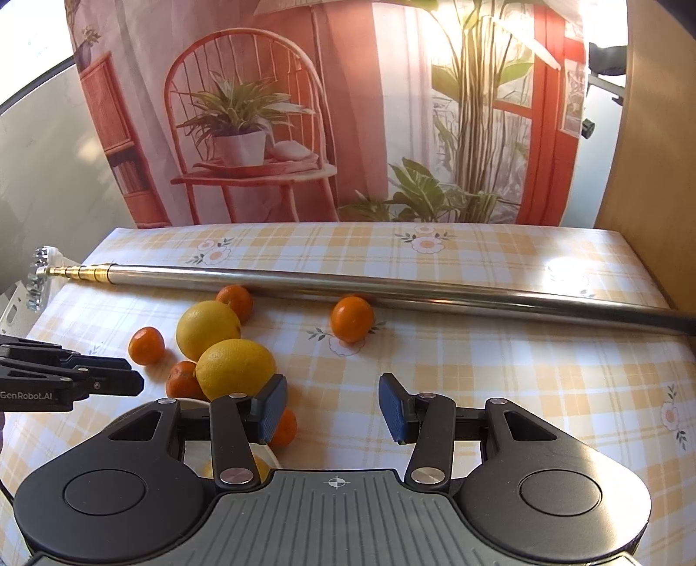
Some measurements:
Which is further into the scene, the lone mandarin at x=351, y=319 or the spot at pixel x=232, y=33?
the spot at pixel x=232, y=33
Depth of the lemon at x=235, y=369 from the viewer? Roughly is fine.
22 cm
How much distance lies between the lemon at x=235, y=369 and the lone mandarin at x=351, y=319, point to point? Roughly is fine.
10 cm
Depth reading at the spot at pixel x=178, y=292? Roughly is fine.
36 cm
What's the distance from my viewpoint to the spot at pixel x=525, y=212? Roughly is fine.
56 cm
